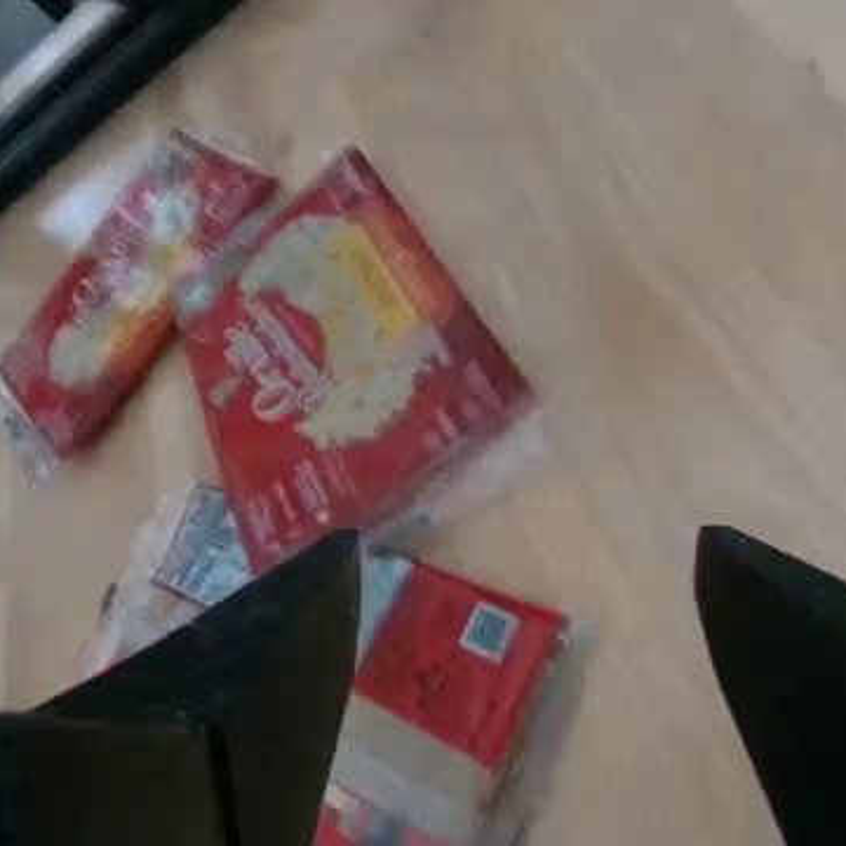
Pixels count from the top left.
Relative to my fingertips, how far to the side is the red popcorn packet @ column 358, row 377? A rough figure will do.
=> Left: 4 centimetres.
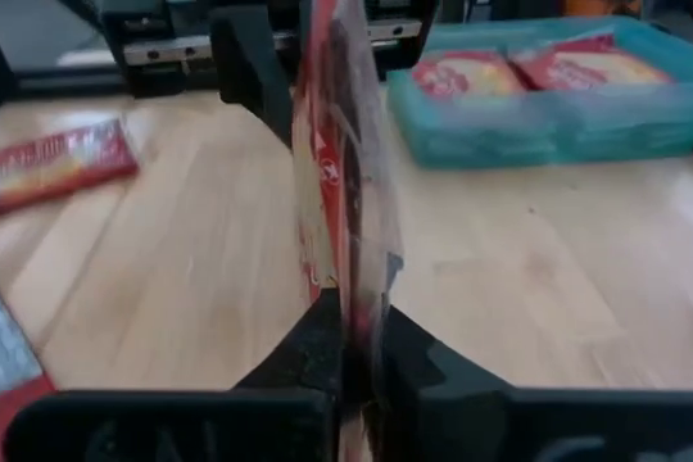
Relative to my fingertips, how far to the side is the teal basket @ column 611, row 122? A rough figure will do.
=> Right: 22 centimetres.
